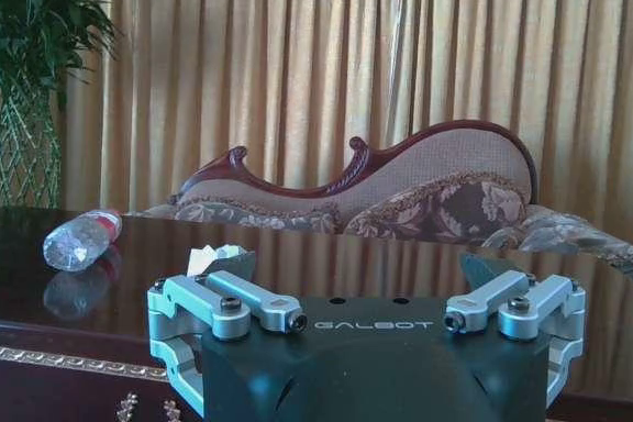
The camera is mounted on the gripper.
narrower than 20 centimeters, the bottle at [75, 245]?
yep
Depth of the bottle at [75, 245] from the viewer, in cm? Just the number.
53.7
